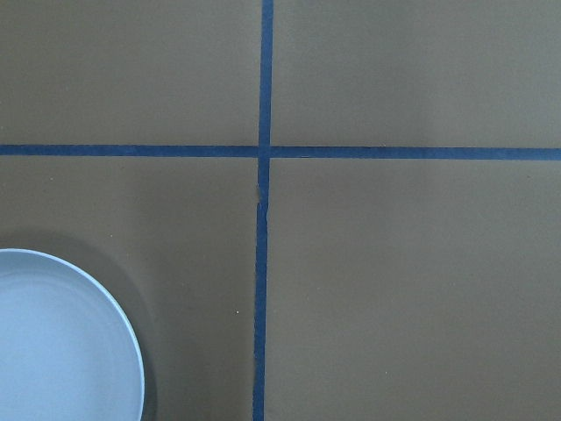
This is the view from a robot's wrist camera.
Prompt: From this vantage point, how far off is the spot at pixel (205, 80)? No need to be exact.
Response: About 36cm

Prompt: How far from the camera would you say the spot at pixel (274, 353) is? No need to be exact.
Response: About 36cm

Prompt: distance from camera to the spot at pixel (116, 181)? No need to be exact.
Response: About 37cm

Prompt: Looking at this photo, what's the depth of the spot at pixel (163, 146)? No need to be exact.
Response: About 37cm

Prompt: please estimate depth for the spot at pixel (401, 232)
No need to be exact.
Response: About 35cm

